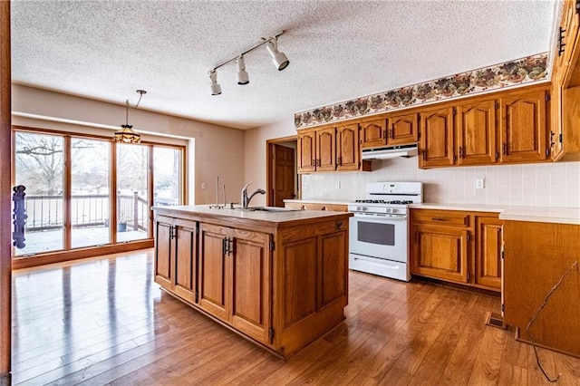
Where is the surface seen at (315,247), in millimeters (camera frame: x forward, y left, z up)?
(2107, -191, -405)

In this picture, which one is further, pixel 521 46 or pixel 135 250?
pixel 135 250

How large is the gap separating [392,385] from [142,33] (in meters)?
3.20

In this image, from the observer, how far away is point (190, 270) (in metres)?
2.56

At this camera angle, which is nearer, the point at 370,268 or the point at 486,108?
the point at 486,108

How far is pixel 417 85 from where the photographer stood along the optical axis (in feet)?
11.8

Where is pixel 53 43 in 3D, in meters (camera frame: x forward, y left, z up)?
(2.62, 2.16, 1.37)

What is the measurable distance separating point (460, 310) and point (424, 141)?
76.2 inches

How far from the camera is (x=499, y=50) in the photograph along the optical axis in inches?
107

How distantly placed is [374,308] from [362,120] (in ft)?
8.50

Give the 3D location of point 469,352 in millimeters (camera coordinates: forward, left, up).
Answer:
(1969, -1242, -1098)

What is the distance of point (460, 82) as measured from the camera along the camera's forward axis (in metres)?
3.26

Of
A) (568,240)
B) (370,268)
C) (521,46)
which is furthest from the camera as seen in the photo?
(370,268)

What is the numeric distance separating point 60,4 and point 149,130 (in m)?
2.91

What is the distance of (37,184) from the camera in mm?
4094

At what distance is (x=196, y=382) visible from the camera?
1665 millimetres

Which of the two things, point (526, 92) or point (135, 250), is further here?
point (135, 250)

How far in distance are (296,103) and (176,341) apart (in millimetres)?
3582

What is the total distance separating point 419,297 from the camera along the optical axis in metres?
2.94

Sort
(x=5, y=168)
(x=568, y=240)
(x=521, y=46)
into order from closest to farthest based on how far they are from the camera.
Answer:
(x=5, y=168)
(x=568, y=240)
(x=521, y=46)

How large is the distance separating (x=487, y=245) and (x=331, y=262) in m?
1.82

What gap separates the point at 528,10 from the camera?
6.91ft

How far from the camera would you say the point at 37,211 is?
4.13 m
